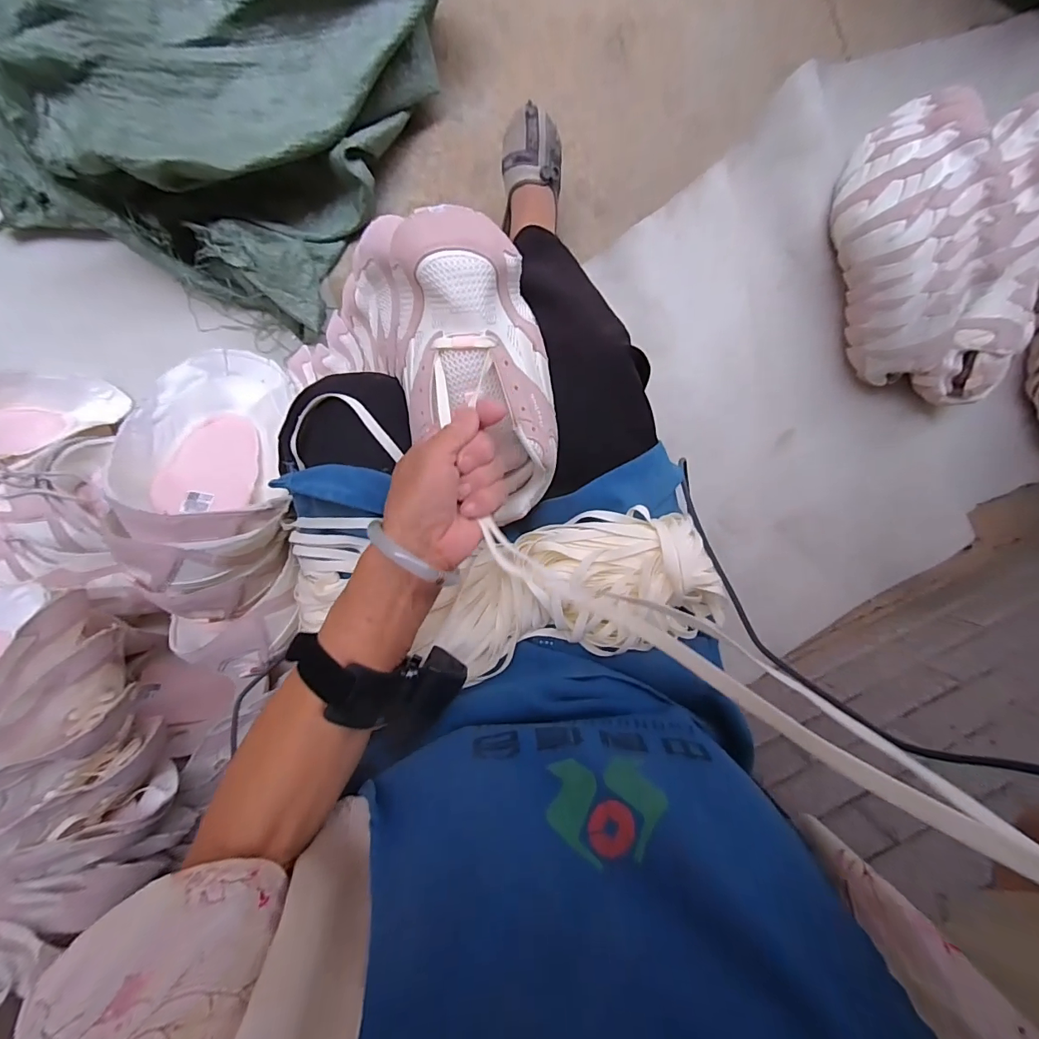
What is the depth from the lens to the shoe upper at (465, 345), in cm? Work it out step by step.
Edges: (452, 205), (498, 523)
Physical size parallel to the image plane ~ 24.7 cm
Size in the image = sqrt((498 - 452)**2 + (523 - 205)**2) = 321 px
Focal length ~ 460 px
Depth = focal length * physical size / size in the image = 460 * 24.7 / 321 = 35.4 cm
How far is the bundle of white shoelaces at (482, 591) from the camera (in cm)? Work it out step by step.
Edges: (297, 617), (722, 586)
Physical size parallel to the image plane ~ 35.5 cm
Size in the image = sqrt((722 - 297)**2 + (617 - 586)**2) = 426 px
Depth = focal length * physical size / size in the image = 460 * 35.5 / 426 = 38.3 cm
